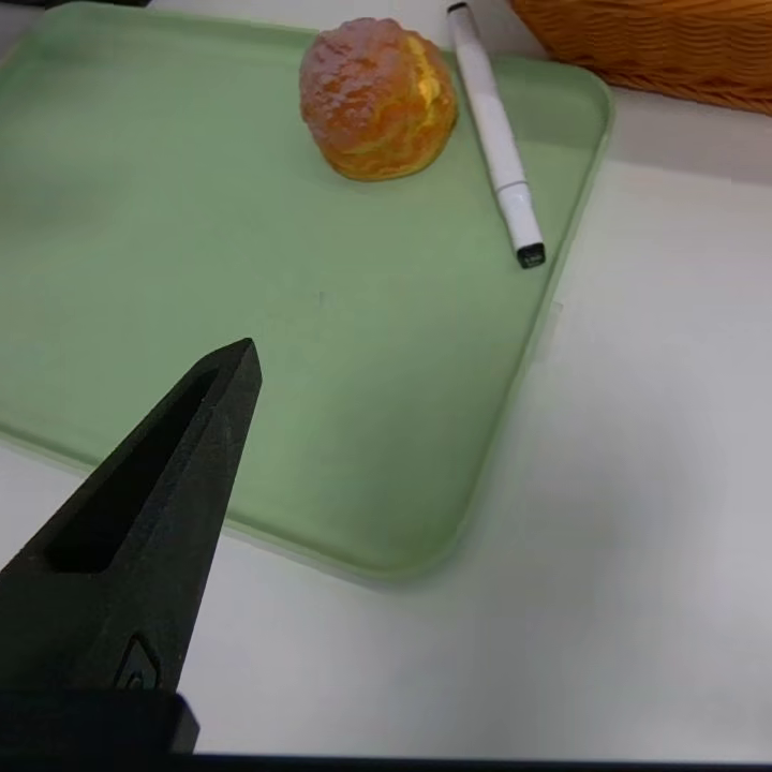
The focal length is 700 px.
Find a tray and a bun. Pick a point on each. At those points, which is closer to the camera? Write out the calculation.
Tray: pixel (125, 226), depth ≈ 37.0 cm
Bun: pixel (377, 100), depth ≈ 31.2 cm
Compare the depths: 31.2 < 37.0
Answer: bun
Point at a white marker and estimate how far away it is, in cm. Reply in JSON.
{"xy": [473, 62], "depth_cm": 34.1}
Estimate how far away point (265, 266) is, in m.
0.34
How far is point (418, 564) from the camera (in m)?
0.27
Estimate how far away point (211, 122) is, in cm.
39.1
